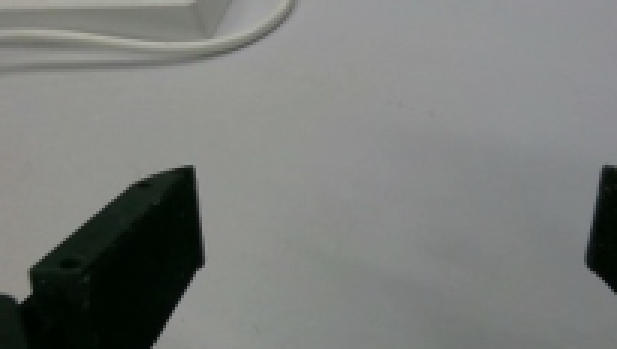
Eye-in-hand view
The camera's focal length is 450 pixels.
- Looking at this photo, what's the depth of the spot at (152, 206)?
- 8.0 cm
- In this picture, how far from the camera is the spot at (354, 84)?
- 21.2 cm
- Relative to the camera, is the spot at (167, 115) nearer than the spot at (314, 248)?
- no
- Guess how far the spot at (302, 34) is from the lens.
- 24.4 cm
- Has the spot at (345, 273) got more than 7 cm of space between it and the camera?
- yes
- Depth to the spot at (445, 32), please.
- 22.6 cm
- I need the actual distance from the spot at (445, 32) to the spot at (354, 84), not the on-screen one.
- 6.0 cm
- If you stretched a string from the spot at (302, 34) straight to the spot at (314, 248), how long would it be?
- 13.2 cm
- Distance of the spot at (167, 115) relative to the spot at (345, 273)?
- 12.0 cm
